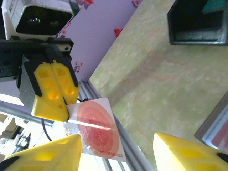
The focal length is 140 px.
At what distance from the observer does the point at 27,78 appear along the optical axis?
0.446 feet

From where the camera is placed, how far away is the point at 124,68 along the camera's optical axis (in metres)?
0.48

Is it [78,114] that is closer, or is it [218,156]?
[218,156]

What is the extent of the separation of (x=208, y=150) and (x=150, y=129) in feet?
0.75

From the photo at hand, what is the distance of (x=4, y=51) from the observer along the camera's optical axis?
132 mm

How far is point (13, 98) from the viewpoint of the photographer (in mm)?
358

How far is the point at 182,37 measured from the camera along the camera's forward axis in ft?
0.94

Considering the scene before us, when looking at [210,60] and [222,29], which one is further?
[210,60]

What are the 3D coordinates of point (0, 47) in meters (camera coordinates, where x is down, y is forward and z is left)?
(-0.035, 0.126, 0.105)

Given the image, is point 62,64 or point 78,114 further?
point 62,64

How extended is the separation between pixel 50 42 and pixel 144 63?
0.939 feet

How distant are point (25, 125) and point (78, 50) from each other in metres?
0.81

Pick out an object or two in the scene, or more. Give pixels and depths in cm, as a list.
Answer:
- card (96, 128): 12.3 cm

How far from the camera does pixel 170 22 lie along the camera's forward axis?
0.29m

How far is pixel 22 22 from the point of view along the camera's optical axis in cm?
11.4

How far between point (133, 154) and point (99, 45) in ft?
1.88

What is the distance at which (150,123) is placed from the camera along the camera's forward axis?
0.29m

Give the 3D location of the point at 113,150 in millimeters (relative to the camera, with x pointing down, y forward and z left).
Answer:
(53, 114, 1)
